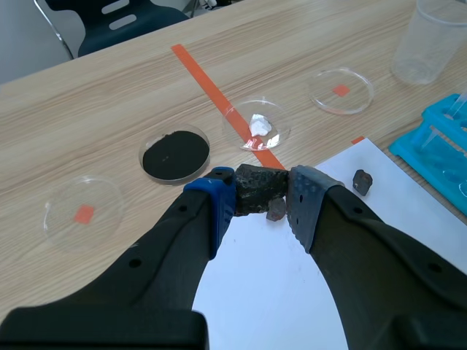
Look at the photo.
Input: quick depth q: does the dark mineral need to go farther from the cam or closer to the cam to get to the empty petri dish located at (82, 211)?
Output: farther
Input: Imagine the robot picked up the dark mineral and placed it at the white paper located at (291, 277). Would it have moved the object closer to the camera or farther from the camera?
Output: farther
Input: When the empty petri dish located at (82, 211) is moved to the dark mineral, does it go right or left in the photo?
Output: right
Input: The white paper located at (291, 277) is the destination. Which way should the empty petri dish located at (82, 211) be pushed: left or right?
Output: right
Input: Is a gripper opening of 20 cm wide enough to fit around the empty petri dish located at (82, 211)?
Output: yes
Input: On the screen, to get to the white paper located at (291, 277), which vertical direction does the empty petri dish located at (82, 211) need to take?
Output: down
Input: Given the white paper located at (291, 277), is the dark mineral down or up from it in the picture?
Output: up
